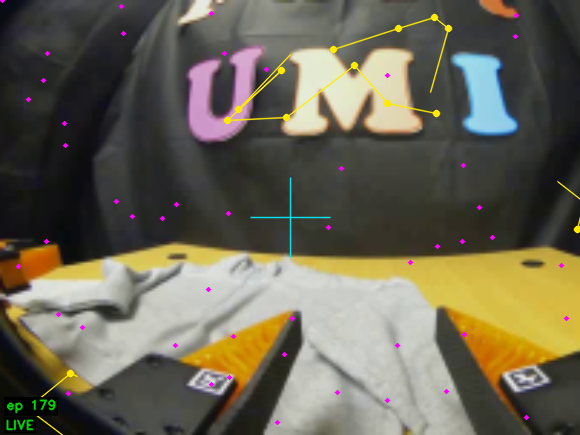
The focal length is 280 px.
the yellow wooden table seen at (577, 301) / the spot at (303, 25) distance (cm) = 104
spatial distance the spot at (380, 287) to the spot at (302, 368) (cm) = 23
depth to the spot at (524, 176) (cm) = 52
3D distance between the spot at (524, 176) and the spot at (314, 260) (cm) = 62
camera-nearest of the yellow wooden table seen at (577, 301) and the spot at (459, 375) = spot at (459, 375)
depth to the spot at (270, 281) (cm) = 48
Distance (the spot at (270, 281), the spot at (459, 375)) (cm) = 41
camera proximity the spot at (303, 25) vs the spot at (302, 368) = spot at (302, 368)
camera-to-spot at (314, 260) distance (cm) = 68
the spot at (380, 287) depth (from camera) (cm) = 41
